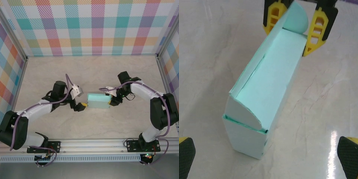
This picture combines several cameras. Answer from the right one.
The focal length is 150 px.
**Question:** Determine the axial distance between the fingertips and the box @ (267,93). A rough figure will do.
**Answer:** 5 centimeters

